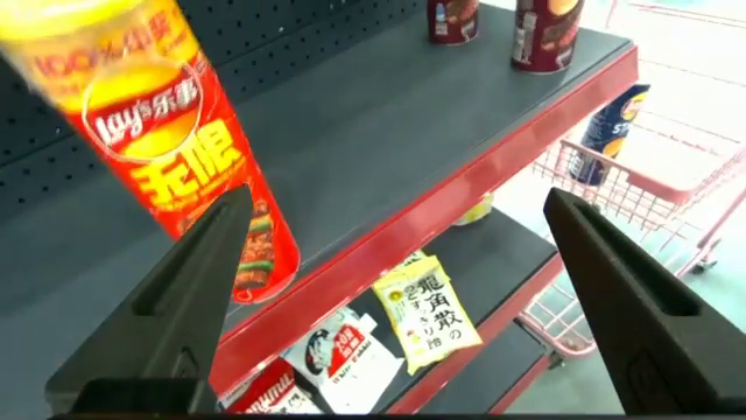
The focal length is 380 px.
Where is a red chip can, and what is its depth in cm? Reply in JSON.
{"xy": [175, 152], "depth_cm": 19.2}
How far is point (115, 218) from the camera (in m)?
0.382
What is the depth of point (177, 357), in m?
0.077
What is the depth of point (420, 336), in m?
0.645
